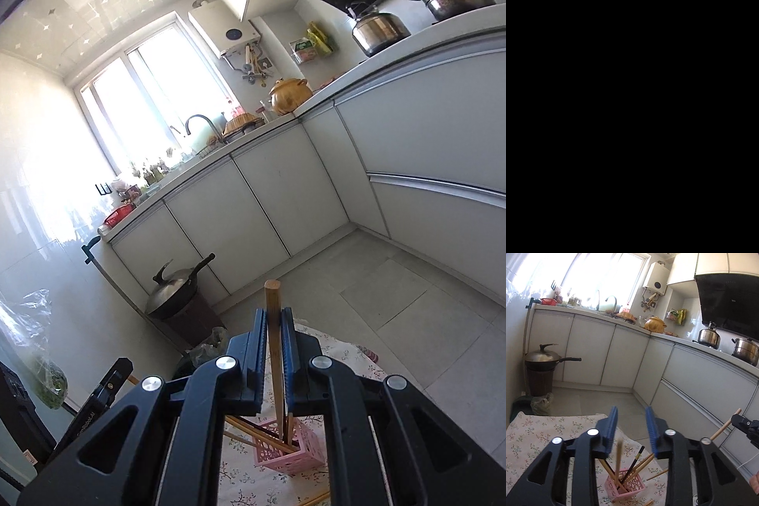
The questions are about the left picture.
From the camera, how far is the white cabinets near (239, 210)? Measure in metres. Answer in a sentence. It's about 1.20 meters away.
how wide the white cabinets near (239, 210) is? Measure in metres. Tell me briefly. Approximately 0.40 meters.
